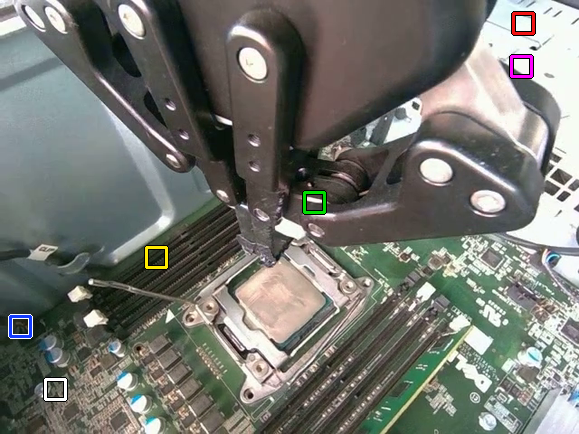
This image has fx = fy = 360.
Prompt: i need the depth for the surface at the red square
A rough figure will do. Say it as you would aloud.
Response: Twenty-four centimetres

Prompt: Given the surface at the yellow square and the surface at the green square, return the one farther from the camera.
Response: The surface at the yellow square

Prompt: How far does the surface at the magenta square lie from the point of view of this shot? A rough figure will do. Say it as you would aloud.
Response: Twenty-one centimetres

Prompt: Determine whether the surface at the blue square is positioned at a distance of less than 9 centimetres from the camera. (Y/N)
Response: N

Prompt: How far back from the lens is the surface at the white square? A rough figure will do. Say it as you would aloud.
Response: Nineteen centimetres

